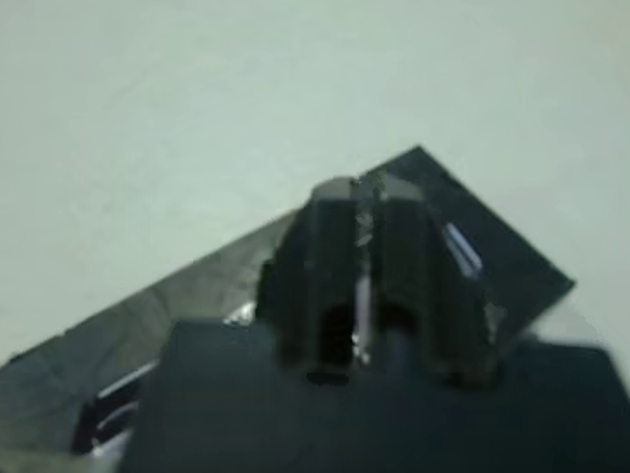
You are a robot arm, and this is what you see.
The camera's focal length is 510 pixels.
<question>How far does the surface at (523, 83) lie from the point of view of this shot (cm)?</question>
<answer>Around 19.4 cm.</answer>
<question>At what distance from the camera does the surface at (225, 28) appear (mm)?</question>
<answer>Around 206 mm.</answer>
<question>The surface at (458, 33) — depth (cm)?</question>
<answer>Around 21.1 cm.</answer>
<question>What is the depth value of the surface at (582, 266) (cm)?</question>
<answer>Around 14.4 cm.</answer>
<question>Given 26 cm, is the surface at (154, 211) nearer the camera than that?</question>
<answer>Yes.</answer>
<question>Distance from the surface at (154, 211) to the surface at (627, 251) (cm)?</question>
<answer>Around 14.2 cm.</answer>
